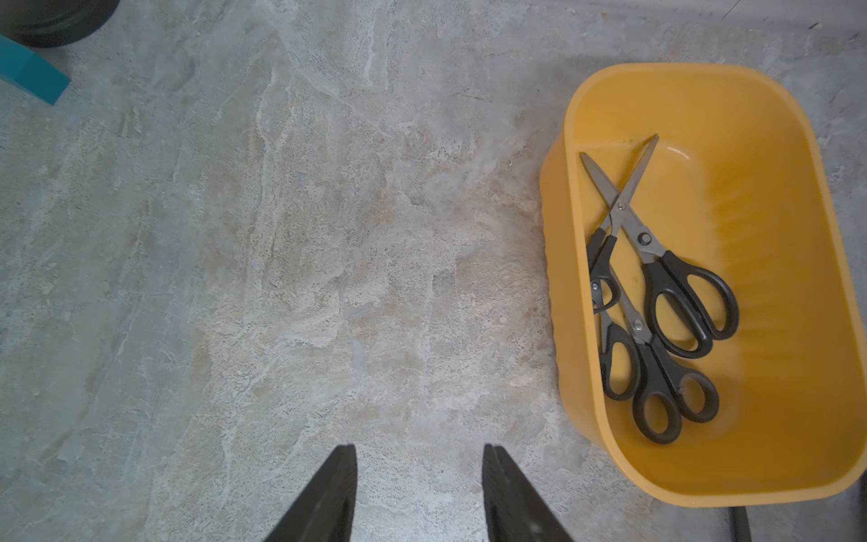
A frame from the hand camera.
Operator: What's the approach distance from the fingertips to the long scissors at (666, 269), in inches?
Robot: 5.9
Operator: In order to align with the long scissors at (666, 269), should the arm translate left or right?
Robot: right
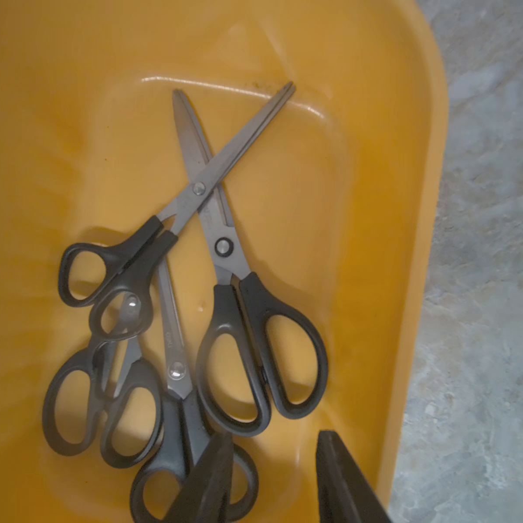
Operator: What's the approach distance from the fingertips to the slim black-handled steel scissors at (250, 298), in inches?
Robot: 2.8
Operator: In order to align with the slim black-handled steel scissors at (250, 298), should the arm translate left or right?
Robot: left
